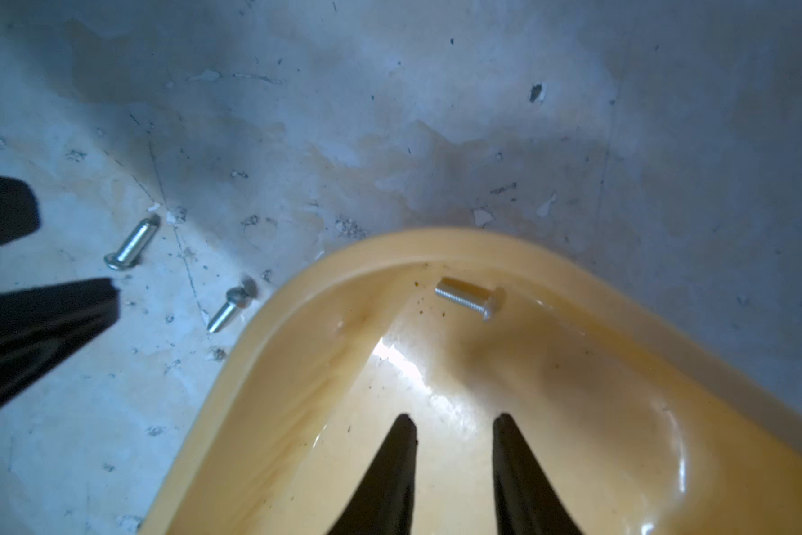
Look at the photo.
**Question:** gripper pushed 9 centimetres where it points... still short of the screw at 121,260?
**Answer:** no

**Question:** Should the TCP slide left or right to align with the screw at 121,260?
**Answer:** left

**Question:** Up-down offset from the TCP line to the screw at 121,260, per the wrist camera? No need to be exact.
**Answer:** up: 3 centimetres

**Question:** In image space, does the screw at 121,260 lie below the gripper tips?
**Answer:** no

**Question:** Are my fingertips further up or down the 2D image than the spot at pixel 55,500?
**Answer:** up

